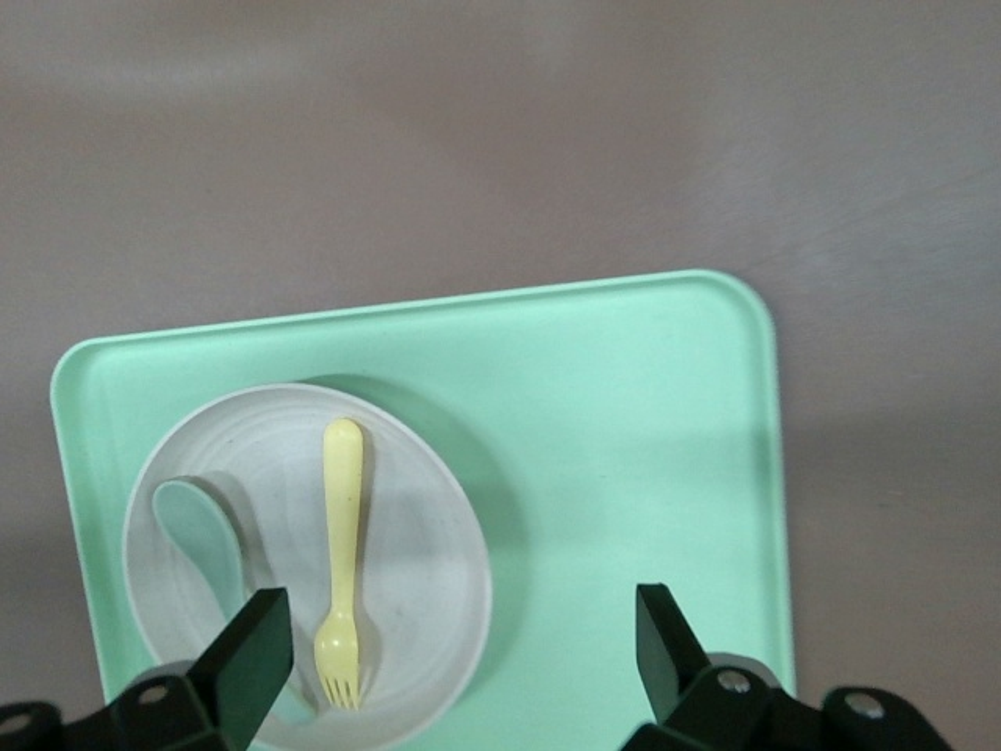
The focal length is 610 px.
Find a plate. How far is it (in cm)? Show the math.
Location: (252, 441)
Opposite edges: (158, 446), (463, 686)
Span in the image = sqrt((463 - 158)**2 + (686 - 446)**2) = 388 px
True span ~ 19.5 cm
Depth = focal length * true span / span in the image = 610 * 19.5 / 388 = 30.7 cm
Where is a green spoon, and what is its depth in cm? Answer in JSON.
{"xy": [190, 515], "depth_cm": 31.6}
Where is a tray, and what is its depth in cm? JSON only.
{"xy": [599, 415], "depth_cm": 29.5}
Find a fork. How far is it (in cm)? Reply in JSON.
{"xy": [335, 645], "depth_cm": 31.8}
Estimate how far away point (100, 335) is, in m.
0.336
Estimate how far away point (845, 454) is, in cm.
28.3
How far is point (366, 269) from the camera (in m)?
0.308
